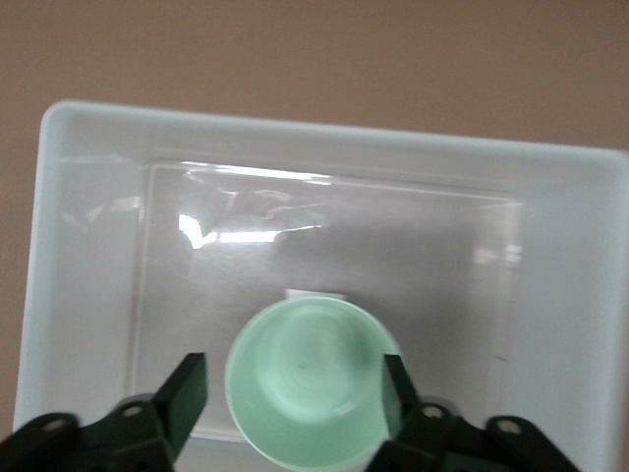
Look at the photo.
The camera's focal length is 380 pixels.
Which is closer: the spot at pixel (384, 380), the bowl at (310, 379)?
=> the spot at pixel (384, 380)
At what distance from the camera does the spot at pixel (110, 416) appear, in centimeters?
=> 11.1 cm
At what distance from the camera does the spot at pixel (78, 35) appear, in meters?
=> 0.309 m
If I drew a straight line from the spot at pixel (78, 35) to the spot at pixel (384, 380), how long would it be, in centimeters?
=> 35.3 cm
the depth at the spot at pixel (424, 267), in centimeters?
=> 30.1 cm
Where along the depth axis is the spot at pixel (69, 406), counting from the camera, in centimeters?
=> 24.9 cm
